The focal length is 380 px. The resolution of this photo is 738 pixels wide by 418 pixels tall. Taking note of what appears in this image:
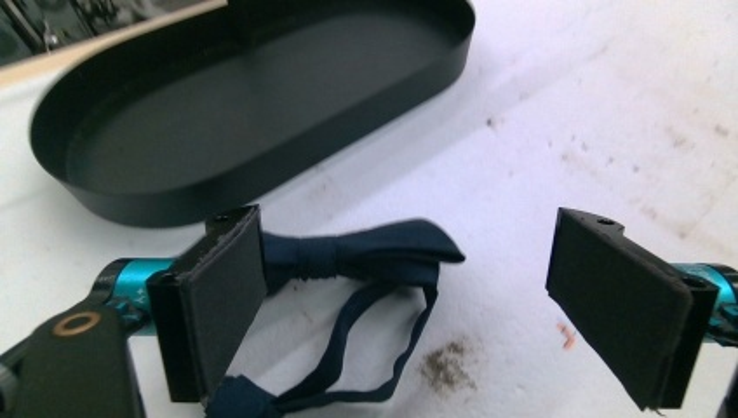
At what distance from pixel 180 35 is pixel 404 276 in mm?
245

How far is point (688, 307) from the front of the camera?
0.203ft

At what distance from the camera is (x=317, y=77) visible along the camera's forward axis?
27.4 centimetres

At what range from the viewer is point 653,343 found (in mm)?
68

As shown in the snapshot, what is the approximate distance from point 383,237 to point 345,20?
0.779ft

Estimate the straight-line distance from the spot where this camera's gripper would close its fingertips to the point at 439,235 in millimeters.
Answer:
54

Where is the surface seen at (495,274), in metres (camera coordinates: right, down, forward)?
(0.060, 0.031, 0.181)

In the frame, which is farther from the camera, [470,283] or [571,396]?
[470,283]

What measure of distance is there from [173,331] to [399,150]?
18.3 cm

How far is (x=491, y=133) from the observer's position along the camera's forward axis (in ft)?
0.79

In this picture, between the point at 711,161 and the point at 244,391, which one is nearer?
the point at 244,391

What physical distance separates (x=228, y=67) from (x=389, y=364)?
0.24 metres

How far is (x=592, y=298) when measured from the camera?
0.281 feet

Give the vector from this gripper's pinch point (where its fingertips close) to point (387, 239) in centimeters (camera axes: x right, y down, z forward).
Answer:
(-0.2, 0.5, 4.7)

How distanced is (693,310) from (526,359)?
0.11 metres

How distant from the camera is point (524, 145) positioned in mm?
234

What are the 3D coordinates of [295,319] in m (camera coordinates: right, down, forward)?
(-0.033, 0.050, 0.169)

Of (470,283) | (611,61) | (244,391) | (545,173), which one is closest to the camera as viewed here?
(244,391)

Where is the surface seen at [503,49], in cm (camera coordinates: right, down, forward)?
(10.6, -12.6, 29.7)

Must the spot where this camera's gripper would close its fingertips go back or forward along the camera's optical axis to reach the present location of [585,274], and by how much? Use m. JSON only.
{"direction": "back", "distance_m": 0.026}

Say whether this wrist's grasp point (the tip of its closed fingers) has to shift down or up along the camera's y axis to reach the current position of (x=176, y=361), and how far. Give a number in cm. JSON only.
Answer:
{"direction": "down", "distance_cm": 2.0}

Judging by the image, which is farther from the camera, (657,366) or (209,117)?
(209,117)

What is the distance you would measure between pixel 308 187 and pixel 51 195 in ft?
0.48

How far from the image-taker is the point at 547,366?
0.16 m

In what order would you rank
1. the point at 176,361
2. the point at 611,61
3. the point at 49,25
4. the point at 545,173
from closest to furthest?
the point at 176,361
the point at 545,173
the point at 611,61
the point at 49,25

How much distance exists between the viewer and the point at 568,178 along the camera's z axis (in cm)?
21.8

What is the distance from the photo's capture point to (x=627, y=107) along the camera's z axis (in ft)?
0.84
